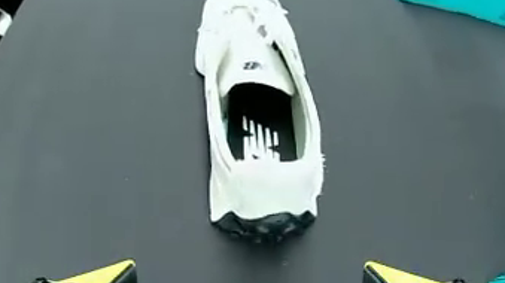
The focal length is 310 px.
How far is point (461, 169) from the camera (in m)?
0.297
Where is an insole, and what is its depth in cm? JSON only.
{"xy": [258, 107], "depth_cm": 24.8}
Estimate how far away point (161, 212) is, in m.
0.273
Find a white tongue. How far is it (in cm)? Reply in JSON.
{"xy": [255, 63], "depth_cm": 23.5}
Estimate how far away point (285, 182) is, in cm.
19.9
